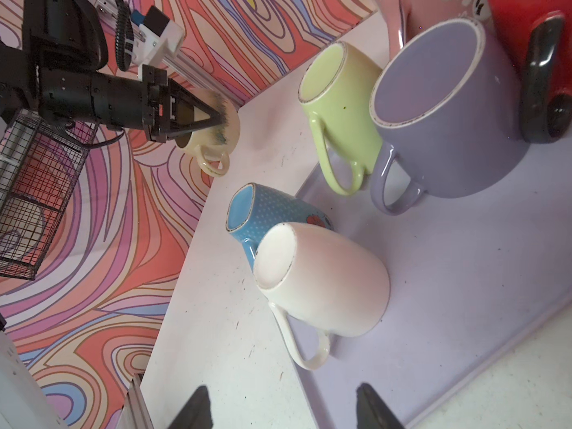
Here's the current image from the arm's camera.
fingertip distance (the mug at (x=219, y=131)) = 39.3 centimeters
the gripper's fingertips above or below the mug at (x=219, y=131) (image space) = below
